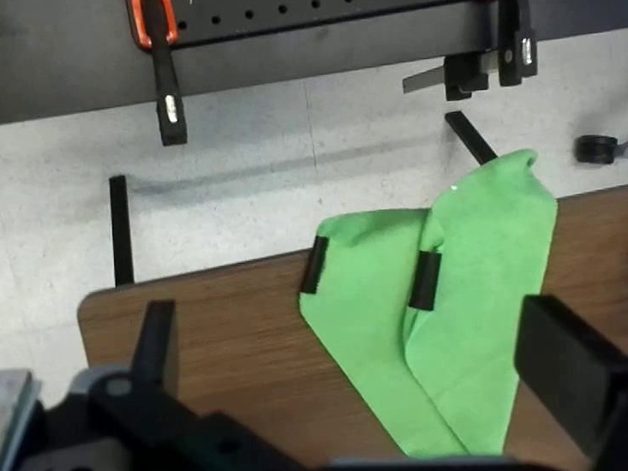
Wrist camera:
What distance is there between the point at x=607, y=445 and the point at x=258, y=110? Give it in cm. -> 119.6 cm or so.
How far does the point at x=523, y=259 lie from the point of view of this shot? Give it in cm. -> 57.2 cm, roughly.
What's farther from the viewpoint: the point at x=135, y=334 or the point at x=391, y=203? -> The point at x=391, y=203, by depth.
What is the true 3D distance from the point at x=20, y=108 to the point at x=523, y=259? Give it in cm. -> Looks like 43.8 cm.
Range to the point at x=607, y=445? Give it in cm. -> The depth is 10.2 cm.
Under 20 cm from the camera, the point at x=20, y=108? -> No.
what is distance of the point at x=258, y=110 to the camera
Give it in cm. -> Close to 125.3 cm.
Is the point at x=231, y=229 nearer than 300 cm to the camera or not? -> Yes.
